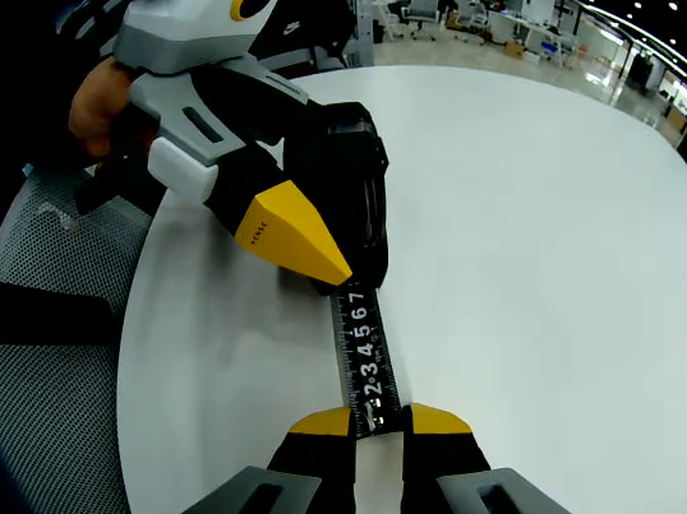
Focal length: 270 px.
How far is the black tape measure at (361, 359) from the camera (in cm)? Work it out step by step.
Real size ≈ 2.2 cm
Edges: (339, 365), (388, 354)
Size in the image = √((388 − 339)² + (365 − 354)²) = 50 px
Depth = focal length × real size ÷ size in the image = 270 × 2.2 ÷ 50 = 11.9 cm
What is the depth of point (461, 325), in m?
0.147
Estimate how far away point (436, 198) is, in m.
0.193
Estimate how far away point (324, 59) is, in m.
0.727
